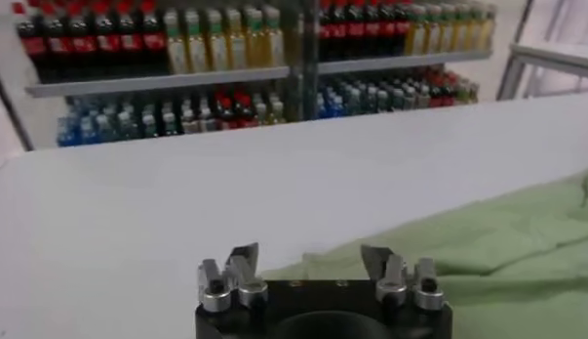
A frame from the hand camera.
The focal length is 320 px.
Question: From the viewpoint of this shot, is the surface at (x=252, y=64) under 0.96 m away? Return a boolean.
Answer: False

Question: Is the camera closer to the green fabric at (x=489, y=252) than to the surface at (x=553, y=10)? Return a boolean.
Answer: True

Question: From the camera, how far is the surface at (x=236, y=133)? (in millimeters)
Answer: About 574 mm.

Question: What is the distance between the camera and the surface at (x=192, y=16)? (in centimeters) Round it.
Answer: About 112 cm.

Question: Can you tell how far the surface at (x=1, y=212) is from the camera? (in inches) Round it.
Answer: About 15 in.

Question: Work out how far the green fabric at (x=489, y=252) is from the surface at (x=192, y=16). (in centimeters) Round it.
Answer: About 114 cm.

